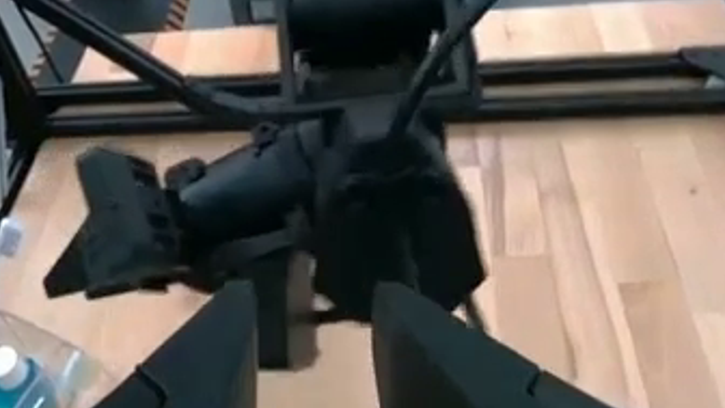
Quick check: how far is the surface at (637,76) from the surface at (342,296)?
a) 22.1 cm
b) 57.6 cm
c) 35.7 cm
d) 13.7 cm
b) 57.6 cm
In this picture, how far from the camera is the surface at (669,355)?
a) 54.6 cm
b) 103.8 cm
a) 54.6 cm
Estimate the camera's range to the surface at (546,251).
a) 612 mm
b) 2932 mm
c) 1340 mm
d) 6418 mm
a) 612 mm
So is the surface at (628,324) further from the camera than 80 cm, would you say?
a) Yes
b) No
b) No
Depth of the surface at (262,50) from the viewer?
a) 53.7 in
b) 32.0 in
b) 32.0 in
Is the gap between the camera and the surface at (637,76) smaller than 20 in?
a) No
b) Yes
a) No
